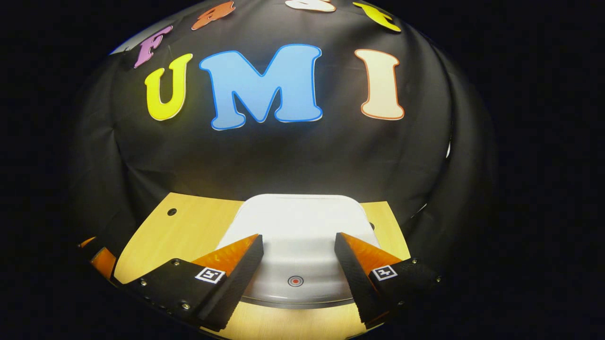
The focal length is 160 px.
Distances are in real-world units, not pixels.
| line length the spot at column 390, row 174 to the spot at column 353, row 76 | 459 mm. |
| camera range to the spot at column 390, row 174 | 562 mm. |
| 3D distance between the spot at column 394, row 160 and the spot at column 417, row 166 | 134 mm. |
| the spot at column 211, row 186 depth estimate | 558 mm. |
| depth order the spot at column 375, row 206 vs the spot at column 394, row 160 - farther | The spot at column 375, row 206. |
| more distant of the spot at column 353, row 76 / the spot at column 417, row 166 | The spot at column 417, row 166. |
